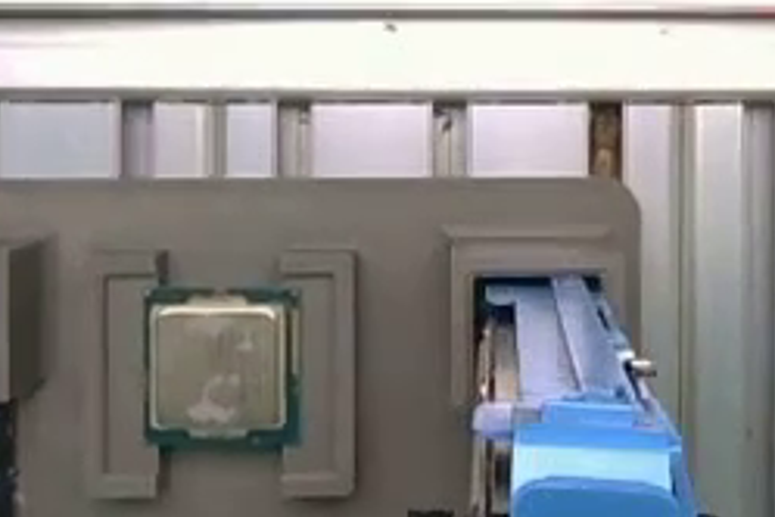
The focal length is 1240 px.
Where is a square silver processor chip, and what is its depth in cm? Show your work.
Location: (219, 347)
Edge pixels: (219, 294), (219, 437)
Size in pixels = 437 - 294 = 143 px
Real size ≈ 3.4 cm
Distance from the camera = focal length * real size / size in pixels = 1240 * 3.4 / 143 = 29.5 cm
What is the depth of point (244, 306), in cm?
29.5
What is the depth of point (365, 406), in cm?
30.6
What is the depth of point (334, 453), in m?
0.30
